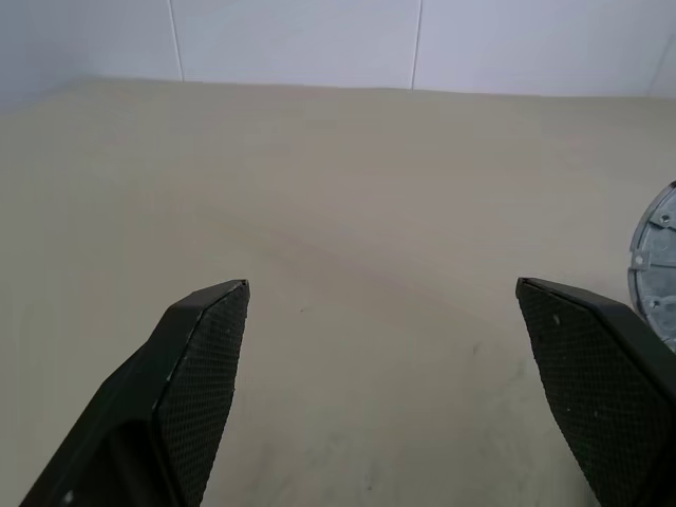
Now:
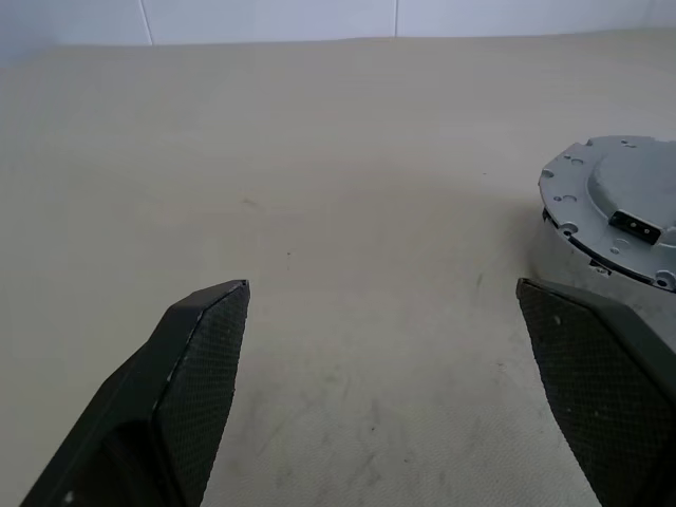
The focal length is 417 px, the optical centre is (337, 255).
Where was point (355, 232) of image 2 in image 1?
[359, 290]
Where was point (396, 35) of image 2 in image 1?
[413, 87]
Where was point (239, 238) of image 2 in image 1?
[251, 287]
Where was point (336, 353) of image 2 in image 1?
[332, 411]
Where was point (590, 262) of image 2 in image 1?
hidden
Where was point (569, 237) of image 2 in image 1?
hidden
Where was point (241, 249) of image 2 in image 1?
[252, 299]
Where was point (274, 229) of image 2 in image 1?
[284, 281]
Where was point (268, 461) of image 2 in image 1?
out of view
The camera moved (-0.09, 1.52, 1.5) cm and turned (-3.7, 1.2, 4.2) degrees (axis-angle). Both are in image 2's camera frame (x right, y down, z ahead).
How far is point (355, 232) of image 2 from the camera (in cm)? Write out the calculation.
Match in image 1: (359, 290)
Lens distortion: small
With the camera's turn undone = (359, 290) rotated by (3.7, -1.2, -4.2) degrees = (352, 262)
Disparity in y = 262 − 232 = 30 px
Pixels from centre = 262 − 255 = 7 px
Depth = (focal length × move down − pixels from centre × move ahead) / disparity = (417 × 1.52 − 7 × 1.5) / 30 = (633.84 − 10.5) / 30 = 623.34 / 30 = 20.8 cm
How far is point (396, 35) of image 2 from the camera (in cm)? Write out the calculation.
Match in image 1: (413, 87)
Lens distortion: small
With the camera's turn undone = (413, 87) rotated by (3.7, -1.2, -4.2) degrees = (392, 50)
Disparity in y = 50 − 35 = 15 px
Pixels from centre = 50 − 255 = -205 px
Depth = (focal length × move down − pixels from centre × move ahead) / disparity = (417 × 1.52 − (-205) × 1.5) / 15 = (633.84 − (-307.5)) / 15 = 941.34 / 15 = 62.8 cm
